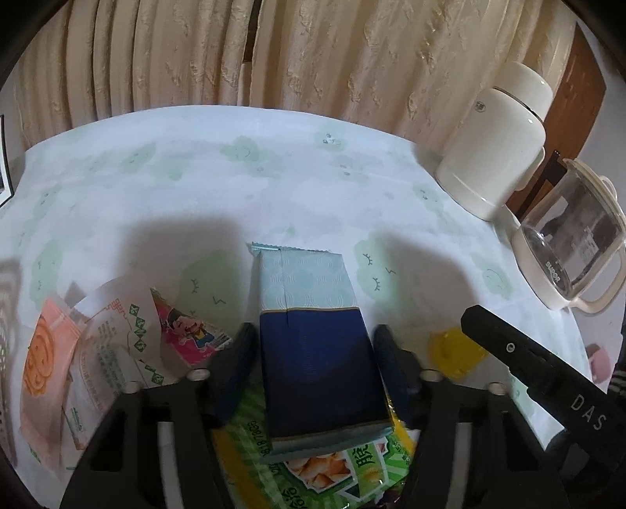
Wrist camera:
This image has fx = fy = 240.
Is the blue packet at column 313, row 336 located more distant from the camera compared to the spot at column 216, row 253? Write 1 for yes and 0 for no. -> 0
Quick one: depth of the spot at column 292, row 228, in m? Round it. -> approximately 0.18 meters
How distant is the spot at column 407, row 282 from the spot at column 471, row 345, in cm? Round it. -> approximately 7 centimeters
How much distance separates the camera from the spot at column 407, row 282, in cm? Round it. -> approximately 18 centimeters
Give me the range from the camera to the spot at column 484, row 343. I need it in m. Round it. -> approximately 0.10 meters
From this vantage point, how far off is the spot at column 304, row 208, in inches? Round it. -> approximately 8 inches
